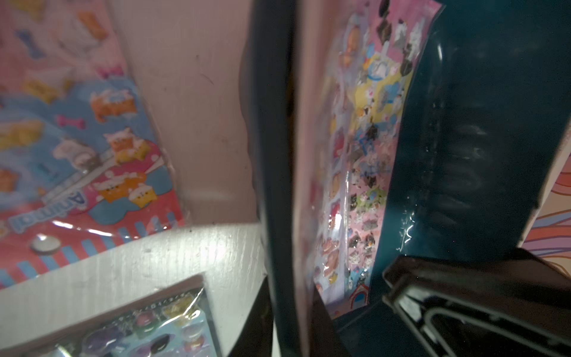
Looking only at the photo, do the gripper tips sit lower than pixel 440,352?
no
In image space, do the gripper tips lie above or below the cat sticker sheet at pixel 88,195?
below
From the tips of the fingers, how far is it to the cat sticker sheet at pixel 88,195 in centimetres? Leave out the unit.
9.0
